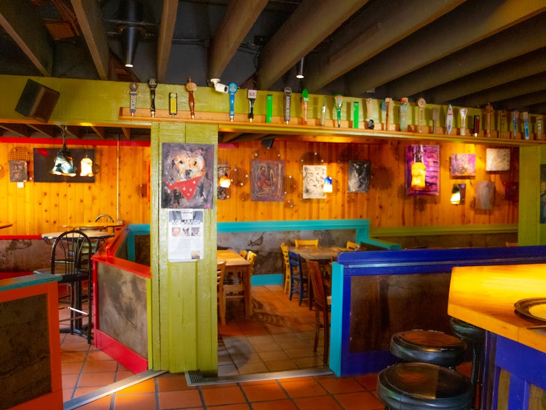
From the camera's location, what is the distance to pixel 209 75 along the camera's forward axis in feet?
12.4

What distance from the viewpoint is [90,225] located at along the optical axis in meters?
7.07

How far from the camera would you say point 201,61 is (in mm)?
3859

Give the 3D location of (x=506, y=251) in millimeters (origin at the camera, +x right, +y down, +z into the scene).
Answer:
(2435, 485, 4385)

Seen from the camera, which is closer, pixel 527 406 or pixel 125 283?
pixel 527 406

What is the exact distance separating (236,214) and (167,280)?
4247mm

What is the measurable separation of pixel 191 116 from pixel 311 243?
4571mm

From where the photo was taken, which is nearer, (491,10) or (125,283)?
(491,10)

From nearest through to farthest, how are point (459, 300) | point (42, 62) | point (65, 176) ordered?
1. point (459, 300)
2. point (42, 62)
3. point (65, 176)

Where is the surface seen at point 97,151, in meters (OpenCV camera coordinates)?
(-3.31, -1.01, 8.11)

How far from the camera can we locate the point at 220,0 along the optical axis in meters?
3.46

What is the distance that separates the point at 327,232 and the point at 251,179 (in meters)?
1.85

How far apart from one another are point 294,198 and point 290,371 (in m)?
4.61

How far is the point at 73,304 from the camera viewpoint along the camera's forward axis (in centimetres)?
526

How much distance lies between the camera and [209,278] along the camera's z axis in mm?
3946

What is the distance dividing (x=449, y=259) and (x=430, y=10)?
2676mm

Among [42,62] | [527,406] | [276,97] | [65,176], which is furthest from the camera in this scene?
[65,176]

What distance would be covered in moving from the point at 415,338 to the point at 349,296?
1.33 m

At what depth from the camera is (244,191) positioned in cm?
808

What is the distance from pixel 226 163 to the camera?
8.00 meters

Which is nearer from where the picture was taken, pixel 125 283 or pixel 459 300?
pixel 459 300

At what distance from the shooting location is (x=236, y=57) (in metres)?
3.98

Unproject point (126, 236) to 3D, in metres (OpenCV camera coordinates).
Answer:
(-2.41, 0.53, 7.08)
